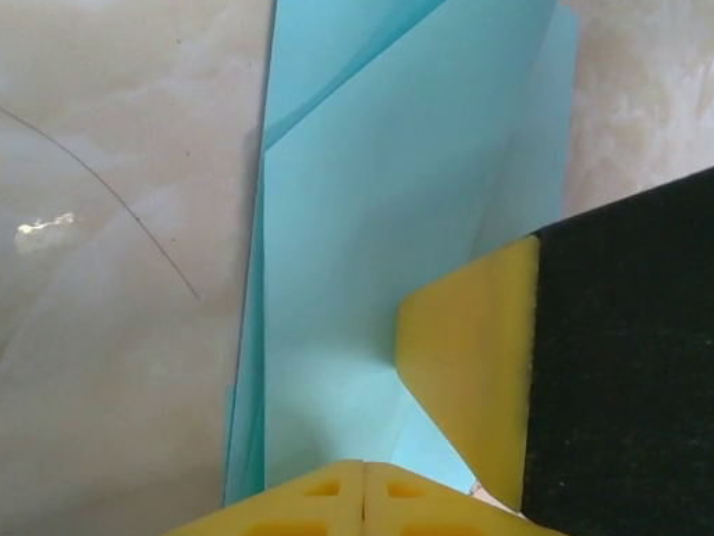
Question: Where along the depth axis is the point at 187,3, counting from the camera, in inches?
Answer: 3.3 inches

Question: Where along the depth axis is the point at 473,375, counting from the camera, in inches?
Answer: 2.9 inches

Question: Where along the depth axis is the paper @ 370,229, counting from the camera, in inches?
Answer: 4.3 inches

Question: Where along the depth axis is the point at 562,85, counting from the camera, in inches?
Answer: 5.9 inches

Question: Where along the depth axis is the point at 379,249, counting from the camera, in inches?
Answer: 4.3 inches

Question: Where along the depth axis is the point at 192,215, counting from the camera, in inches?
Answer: 3.3 inches

